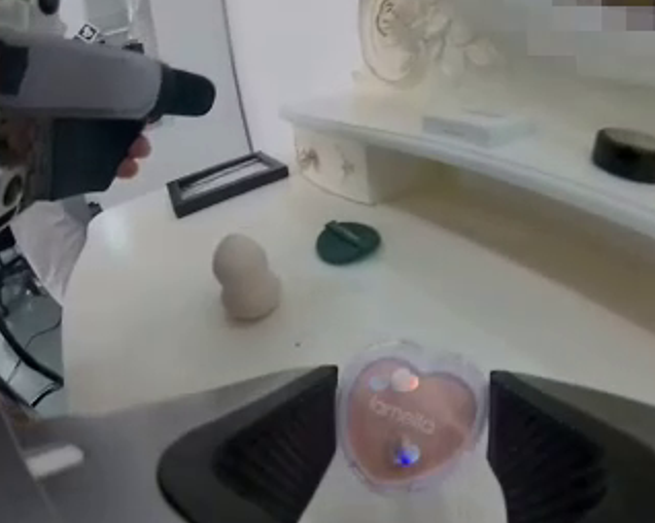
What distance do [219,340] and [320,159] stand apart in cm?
21.9

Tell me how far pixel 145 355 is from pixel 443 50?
1.240 ft

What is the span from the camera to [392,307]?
0.677 feet

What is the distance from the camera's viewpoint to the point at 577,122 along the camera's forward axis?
0.18 metres

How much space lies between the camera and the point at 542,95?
197mm

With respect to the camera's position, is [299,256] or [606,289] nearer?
[606,289]

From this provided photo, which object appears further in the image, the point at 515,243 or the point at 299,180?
the point at 299,180

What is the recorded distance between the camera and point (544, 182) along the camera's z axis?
135mm

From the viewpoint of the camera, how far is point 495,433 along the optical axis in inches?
3.37

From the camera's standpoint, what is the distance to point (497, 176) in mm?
159

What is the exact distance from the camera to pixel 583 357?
0.452ft

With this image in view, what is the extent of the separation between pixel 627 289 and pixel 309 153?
0.34 meters

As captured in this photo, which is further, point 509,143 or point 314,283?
point 314,283

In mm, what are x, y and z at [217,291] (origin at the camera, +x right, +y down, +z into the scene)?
(-88, 24, 256)

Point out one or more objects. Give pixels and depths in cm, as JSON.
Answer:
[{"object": "green disc", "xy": [349, 241], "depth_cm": 25.7}, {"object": "flat white box", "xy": [474, 124], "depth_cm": 17.4}, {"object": "black pot", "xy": [635, 155], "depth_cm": 10.4}, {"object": "beige sponge", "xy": [239, 276], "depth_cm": 20.1}]

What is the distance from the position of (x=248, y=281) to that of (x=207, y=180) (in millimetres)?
301

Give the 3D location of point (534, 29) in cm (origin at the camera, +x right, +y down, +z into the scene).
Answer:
(15.1, -18.1, 16.3)

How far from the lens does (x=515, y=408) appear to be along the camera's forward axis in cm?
7.5
